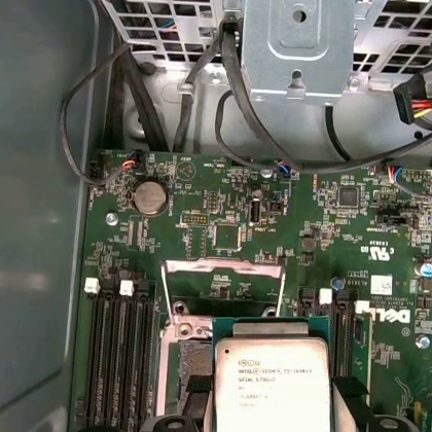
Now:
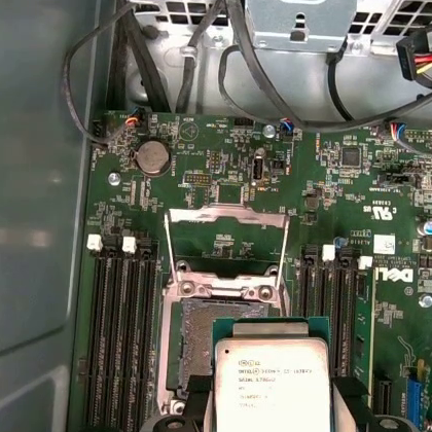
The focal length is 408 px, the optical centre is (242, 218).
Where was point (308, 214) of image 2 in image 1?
[305, 255]
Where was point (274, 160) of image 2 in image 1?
[271, 202]
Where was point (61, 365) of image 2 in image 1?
[59, 407]
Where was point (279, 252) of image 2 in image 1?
[276, 292]
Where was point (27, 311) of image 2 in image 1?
[24, 362]
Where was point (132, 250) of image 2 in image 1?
[129, 294]
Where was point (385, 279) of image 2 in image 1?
[382, 320]
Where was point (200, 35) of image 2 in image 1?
[197, 72]
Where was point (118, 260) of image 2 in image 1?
[116, 302]
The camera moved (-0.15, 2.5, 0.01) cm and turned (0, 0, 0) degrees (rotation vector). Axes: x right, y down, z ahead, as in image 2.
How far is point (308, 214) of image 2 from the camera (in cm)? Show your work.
Match in image 1: (305, 255)
Lens distortion: small
Without the rotation = (305, 255) rotated by (0, 0, 0) degrees = (305, 255)
Parallax in y = 255 - 214 = 41 px
Pixels from centre = 255 - 218 = 37 px
Depth = (focal length * move down - pixels from centre * move ahead) / parallax = (408 * 2.5 - 37 * 0.01) / 41 = (1020 - 0.37) / 41 = 1019.63 / 41 = 24.9 cm
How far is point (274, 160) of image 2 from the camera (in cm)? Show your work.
Match in image 1: (271, 202)
Lens distortion: small
Without the rotation = (271, 202) rotated by (0, 0, 0) degrees = (271, 202)
Parallax in y = 202 - 160 = 42 px
Pixels from centre = 202 - 218 = -16 px
Depth = (focal length * move down - pixels from centre * move ahead) / parallax = (408 * 2.5 - (-16) * 0.01) / 42 = (1020 - (-0.16)) / 42 = 1020.16 / 42 = 24.3 cm
